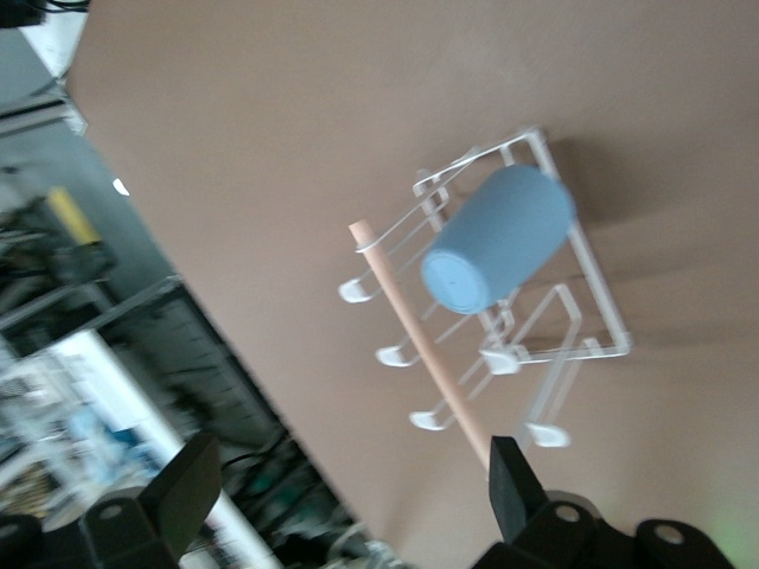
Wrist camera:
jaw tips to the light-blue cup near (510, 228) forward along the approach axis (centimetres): 14.6
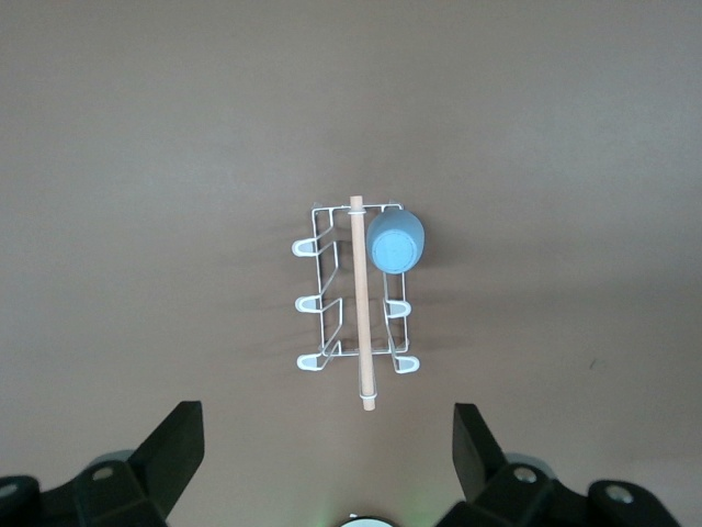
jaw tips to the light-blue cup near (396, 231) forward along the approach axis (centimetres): 32.9
